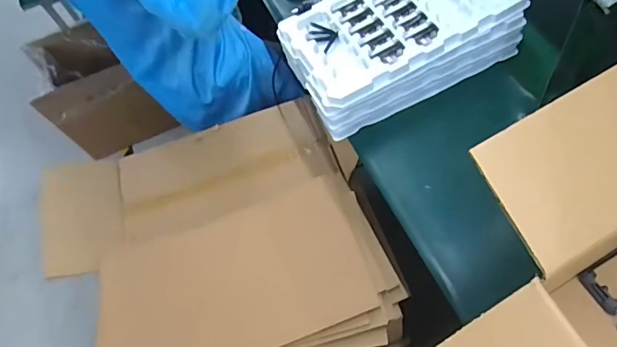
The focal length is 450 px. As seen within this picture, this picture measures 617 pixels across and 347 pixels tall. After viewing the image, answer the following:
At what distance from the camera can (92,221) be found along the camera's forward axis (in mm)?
1060

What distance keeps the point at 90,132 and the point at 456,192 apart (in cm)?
139.9

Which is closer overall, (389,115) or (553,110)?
(553,110)

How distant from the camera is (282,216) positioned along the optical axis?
965mm

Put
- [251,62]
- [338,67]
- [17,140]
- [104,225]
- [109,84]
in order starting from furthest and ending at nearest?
1. [17,140]
2. [109,84]
3. [251,62]
4. [104,225]
5. [338,67]

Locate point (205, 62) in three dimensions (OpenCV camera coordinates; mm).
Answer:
(-258, -291, 1262)

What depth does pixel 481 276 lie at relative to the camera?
2.467 ft

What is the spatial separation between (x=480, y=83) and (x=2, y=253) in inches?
69.40

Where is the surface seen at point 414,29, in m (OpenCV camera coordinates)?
(0.208, -0.274, 0.846)

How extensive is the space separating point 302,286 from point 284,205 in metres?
0.179

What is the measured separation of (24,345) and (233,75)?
1153 mm

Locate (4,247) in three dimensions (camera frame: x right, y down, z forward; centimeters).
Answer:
(-106.3, 27.0, 180.1)

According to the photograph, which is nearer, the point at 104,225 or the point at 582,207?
the point at 582,207

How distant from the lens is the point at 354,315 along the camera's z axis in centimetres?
84.8

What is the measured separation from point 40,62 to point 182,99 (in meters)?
0.722

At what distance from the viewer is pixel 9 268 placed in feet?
5.575

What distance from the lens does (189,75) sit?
126.4cm

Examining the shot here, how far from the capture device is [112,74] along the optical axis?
167.8cm

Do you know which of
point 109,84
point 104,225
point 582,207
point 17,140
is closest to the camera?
point 582,207

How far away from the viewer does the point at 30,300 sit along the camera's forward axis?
1665 millimetres

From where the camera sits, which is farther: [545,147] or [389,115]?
[389,115]

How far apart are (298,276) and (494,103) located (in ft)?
1.725

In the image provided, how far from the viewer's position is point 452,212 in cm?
78.9
